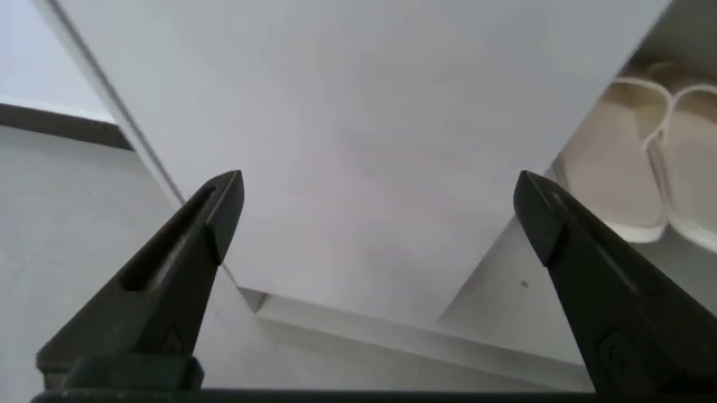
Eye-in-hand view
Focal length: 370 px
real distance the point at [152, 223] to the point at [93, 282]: 13 cm
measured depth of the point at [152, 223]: 65 cm
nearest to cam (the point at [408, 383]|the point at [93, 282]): The point at [408, 383]
